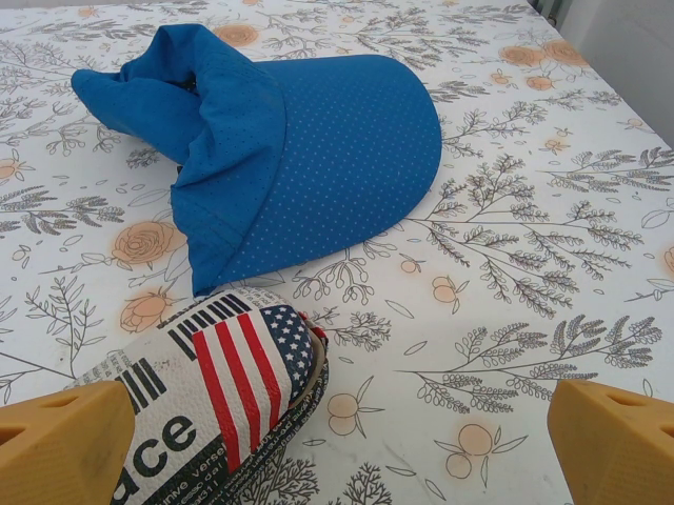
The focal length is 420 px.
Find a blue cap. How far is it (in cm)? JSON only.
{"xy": [306, 147], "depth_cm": 18.6}
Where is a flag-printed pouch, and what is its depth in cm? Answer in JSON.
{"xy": [212, 400], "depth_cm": 12.0}
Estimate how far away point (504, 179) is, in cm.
22.7
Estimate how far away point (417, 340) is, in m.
0.17
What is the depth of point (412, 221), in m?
0.21
